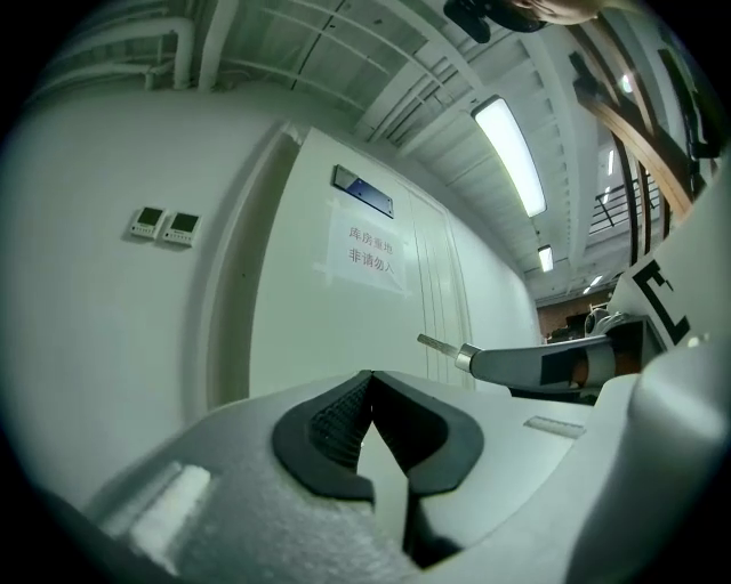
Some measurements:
farthest of the point at (420,318) and the point at (497,237):
point at (497,237)
Euclidean distance the point at (319,335) to the point at (497,237) (mm):
2632
sensor-to-point at (249,200) distance (mm):
381
